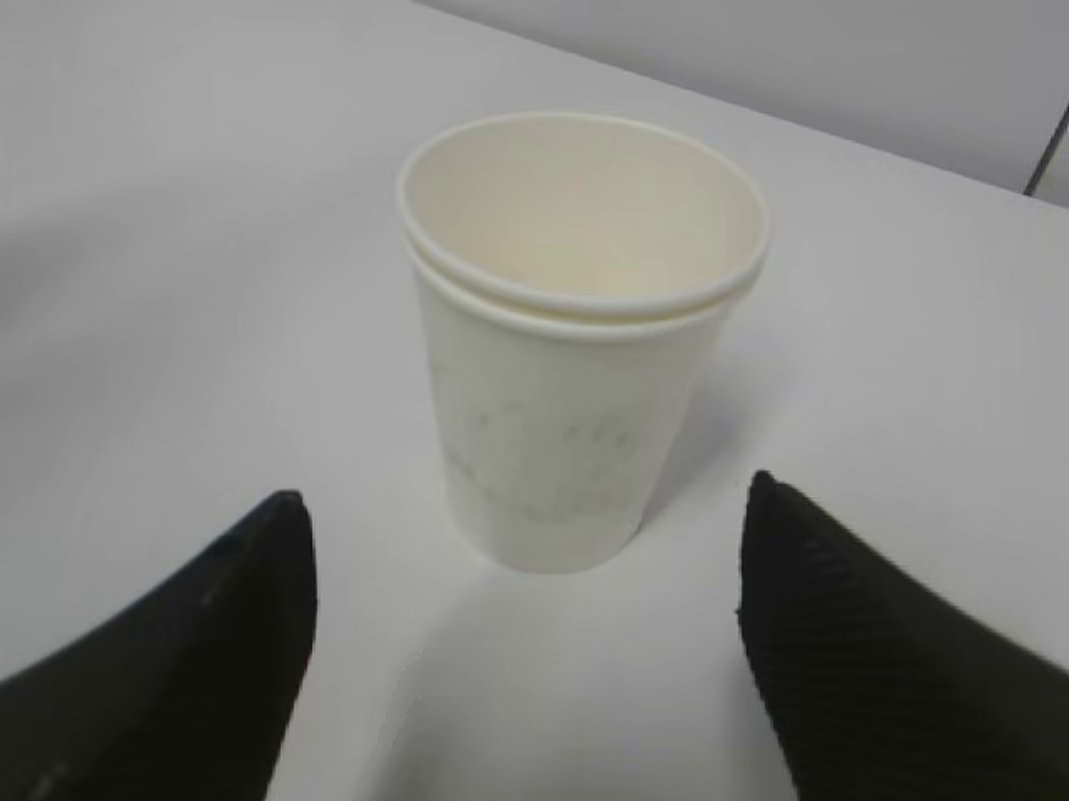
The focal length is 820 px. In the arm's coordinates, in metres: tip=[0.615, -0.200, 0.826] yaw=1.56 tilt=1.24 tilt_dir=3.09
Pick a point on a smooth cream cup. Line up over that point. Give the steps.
Smooth cream cup: pixel (577, 332)
Spot straight below the gripper: (487, 734)
Gap right in the image ≈ 0.009 m
Gap up in the image ≈ 0.038 m
Image right, in the arm's axes = (cos(yaw), sin(yaw)) = (cos(1.56), sin(1.56)) = (0.011, 1.000)
Image up, in the arm's axes = (-sin(yaw), cos(yaw)) = (-1.000, 0.011)
Move = gap right × image right + gap up × image up = 0.009 × (0.011, 1.000) + 0.038 × (-1.000, 0.011) = (-0.038, 0.009) m
Goal = tip + move = (0.615, -0.200) + (-0.038, 0.009) = (0.577, -0.191) m
Distance to move = √((-0.038)² + 0.009²) = 0.039 m
Lined up before moving (within 0.02 m)? 0.039 ≥ 0.02, so no
